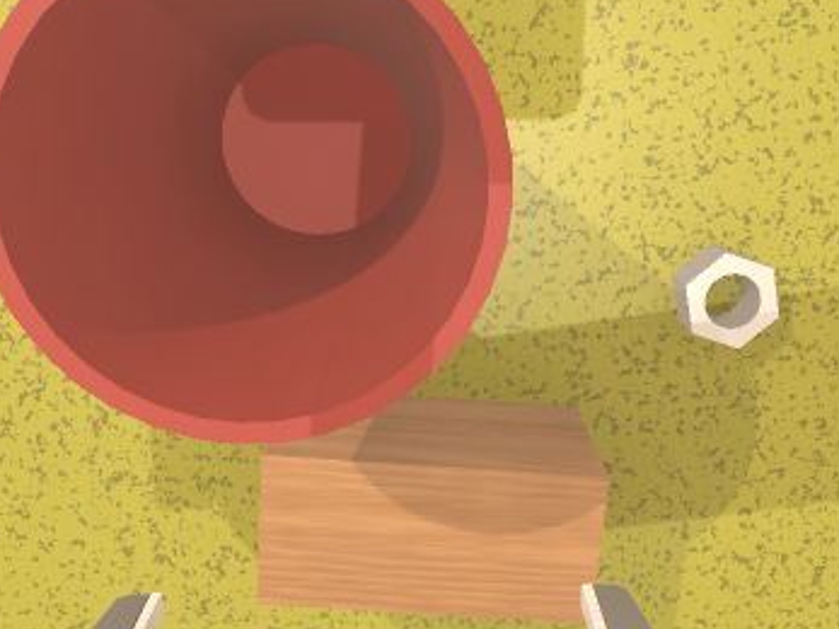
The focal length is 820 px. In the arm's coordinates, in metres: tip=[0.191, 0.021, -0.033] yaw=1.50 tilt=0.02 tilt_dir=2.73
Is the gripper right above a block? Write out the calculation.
Block: pixel (436, 514)
Going straight down, the gripper lands at: (378, 524)
Offset right in the picture ≈ 0.011 m
Offset up in the picture ≈ 0.002 m
Picture right, in the arm's axes = (cos(yaw), sin(yaw)) = (cos(1.50), sin(1.50)) = (0.071, 0.997)
Picture up, in the arm's axes = (-sin(yaw), cos(yaw)) = (-0.997, 0.071)
Move = offset right × picture right + offset up × picture up = 0.011 × (0.071, 0.997) + 0.002 × (-0.997, 0.071) = (-0.001, 0.011) m
Target = tip + move = (0.191, 0.021) + (-0.001, 0.011) = (0.190, 0.032) m
Length of the move = √((-0.001)² + 0.011²) = 0.011 m
Lined up (within 0.02 m)? 0.011 < 0.02, so yes
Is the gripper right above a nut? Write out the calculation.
Nut: pixel (743, 313)
Going straight down, the gripper lands at: (378, 524)
Offset right in the picture ≈ 0.082 m
Offset up in the picture ≈ 0.033 m
Picture right, in the arm's axes = (cos(yaw), sin(yaw)) = (cos(1.50), sin(1.50)) = (0.071, 0.997)
Picture up, in the arm's axes = (-sin(yaw), cos(yaw)) = (-0.997, 0.071)
Move = offset right × picture right + offset up × picture up = 0.082 × (0.071, 0.997) + 0.033 × (-0.997, 0.071) = (-0.027, 0.084) m
Target = tip + move = (0.191, 0.021) + (-0.027, 0.084) = (0.164, 0.105) m
Length of the move = √((-0.027)² + 0.084²) = 0.088 m
Lined up (within 0.02 m)? 0.088 ≥ 0.02, so no
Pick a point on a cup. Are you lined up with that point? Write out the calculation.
Cup: pixel (238, 172)
Going straight down, the gripper lands at: (378, 524)
Offset right in the picture ≈ -0.030 m
Offset up in the picture ≈ 0.067 m
Picture right, in the arm's axes = (cos(yaw), sin(yaw)) = (cos(1.50), sin(1.50)) = (0.071, 0.997)
Picture up, in the arm's axes = (-sin(yaw), cos(yaw)) = (-0.997, 0.071)
Move = offset right × picture right + offset up × picture up = -0.030 × (0.071, 0.997) + 0.067 × (-0.997, 0.071) = (-0.069, -0.025) m
Target = tip + move = (0.191, 0.021) + (-0.069, -0.025) = (0.122, -0.004) m
Length of the move = √((-0.069)² + (-0.025)²) = 0.073 m
Lined up (within 0.02 m)? 0.073 ≥ 0.02, so no
